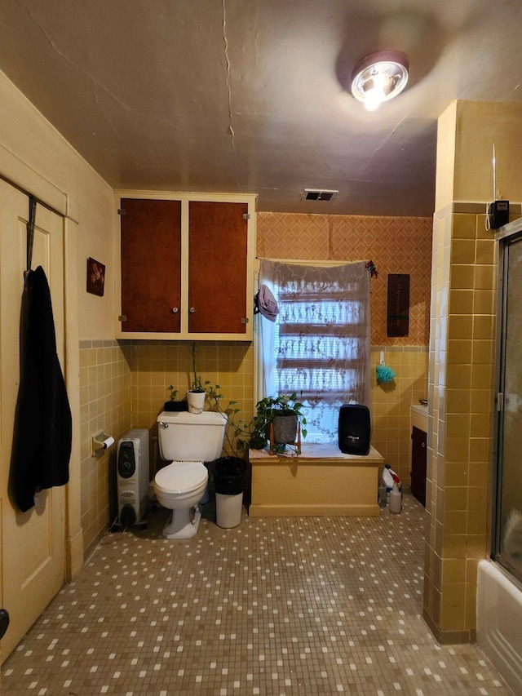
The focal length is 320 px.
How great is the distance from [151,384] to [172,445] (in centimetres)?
57

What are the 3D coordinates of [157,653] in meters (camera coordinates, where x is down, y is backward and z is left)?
(1.29, -1.36, 0.44)

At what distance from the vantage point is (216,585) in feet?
5.72

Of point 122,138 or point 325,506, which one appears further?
point 325,506

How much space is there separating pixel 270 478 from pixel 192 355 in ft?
3.75

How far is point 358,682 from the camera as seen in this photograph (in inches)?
49.8

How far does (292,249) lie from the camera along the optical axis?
2.68 meters

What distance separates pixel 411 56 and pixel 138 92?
1.05 m

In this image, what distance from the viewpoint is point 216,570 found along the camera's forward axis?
1.86m

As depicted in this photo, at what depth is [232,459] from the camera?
8.16 feet

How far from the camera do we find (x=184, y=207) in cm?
232

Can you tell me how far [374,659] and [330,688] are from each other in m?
0.24

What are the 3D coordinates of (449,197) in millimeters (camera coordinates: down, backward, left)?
(-647, -1396, -810)

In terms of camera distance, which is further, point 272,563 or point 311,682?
point 272,563

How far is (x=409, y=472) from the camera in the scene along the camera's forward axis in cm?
283

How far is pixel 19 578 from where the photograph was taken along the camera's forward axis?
140 cm

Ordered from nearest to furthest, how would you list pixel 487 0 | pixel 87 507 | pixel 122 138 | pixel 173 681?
pixel 487 0, pixel 173 681, pixel 122 138, pixel 87 507

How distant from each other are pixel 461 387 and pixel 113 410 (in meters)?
2.14

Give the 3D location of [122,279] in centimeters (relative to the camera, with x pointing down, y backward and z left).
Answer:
(-50, -234, 100)

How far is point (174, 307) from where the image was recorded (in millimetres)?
2371

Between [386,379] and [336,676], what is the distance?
192cm

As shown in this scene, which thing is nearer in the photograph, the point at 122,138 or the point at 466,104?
the point at 466,104

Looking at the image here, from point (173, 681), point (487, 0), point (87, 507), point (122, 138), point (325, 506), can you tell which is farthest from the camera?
point (325, 506)
